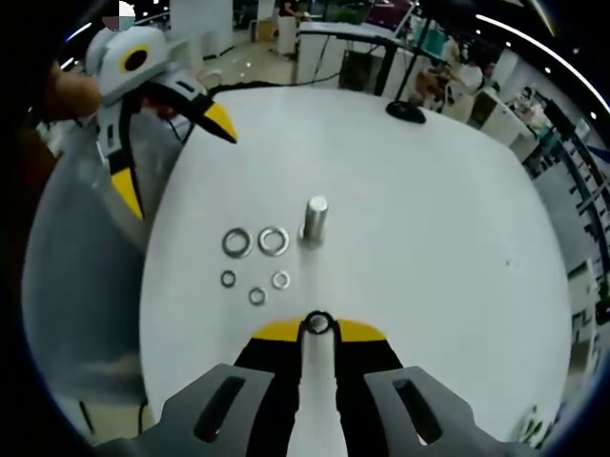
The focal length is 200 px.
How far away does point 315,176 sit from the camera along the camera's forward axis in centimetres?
27.2

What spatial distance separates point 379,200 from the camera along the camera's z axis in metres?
0.27

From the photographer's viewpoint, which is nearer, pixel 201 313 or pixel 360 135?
pixel 201 313

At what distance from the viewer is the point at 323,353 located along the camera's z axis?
175mm

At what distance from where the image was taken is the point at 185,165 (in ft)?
0.87

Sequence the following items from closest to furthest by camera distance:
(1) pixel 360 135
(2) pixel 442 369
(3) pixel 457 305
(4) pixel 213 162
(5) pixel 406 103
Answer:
(2) pixel 442 369, (3) pixel 457 305, (4) pixel 213 162, (1) pixel 360 135, (5) pixel 406 103

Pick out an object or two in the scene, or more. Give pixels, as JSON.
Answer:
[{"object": "small ring", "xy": [316, 325]}]

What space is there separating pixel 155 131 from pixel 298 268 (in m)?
0.33

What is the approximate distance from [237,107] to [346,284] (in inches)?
15.82

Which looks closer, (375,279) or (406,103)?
(375,279)

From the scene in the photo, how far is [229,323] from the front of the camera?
178 mm

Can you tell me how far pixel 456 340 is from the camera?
185 mm

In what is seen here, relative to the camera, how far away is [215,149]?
284mm

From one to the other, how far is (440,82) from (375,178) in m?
2.09

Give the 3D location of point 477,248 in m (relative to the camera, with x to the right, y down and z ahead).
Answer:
(0.272, 0.025, 0.251)

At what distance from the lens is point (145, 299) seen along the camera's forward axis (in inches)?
6.76

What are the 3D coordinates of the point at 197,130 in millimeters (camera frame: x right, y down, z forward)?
(-221, -196, 306)

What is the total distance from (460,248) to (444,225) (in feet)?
0.15
